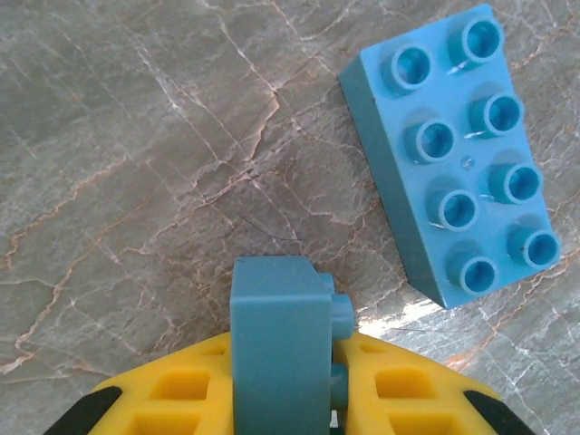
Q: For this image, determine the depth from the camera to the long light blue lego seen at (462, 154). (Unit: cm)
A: Approximately 8.0cm
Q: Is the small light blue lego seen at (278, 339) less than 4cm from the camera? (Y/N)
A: N
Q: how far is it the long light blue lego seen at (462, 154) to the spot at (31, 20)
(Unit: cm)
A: Approximately 10.7cm
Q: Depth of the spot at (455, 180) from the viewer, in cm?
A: Approximately 8.1cm
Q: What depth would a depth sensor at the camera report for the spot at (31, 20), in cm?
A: Approximately 8.6cm
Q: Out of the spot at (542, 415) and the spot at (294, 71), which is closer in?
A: The spot at (294, 71)
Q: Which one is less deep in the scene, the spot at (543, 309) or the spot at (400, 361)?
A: The spot at (400, 361)
